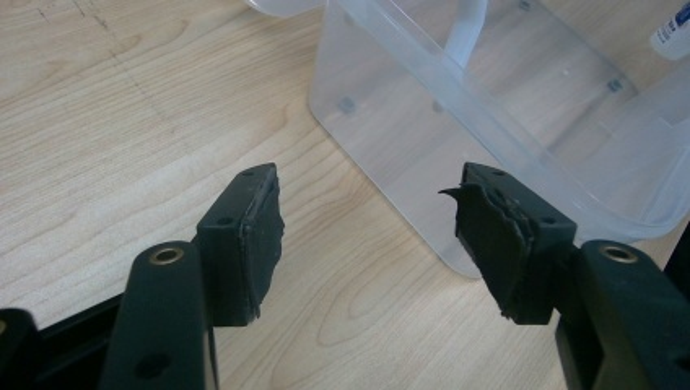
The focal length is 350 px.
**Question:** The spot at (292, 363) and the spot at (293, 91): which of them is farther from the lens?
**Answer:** spot at (293, 91)

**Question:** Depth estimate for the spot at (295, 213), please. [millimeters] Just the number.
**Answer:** 208

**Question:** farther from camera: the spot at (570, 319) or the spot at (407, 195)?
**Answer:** spot at (407, 195)

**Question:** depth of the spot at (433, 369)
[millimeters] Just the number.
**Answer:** 189

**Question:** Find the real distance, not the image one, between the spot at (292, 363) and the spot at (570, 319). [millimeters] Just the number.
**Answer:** 139

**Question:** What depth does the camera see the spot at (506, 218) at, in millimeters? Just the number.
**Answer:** 83

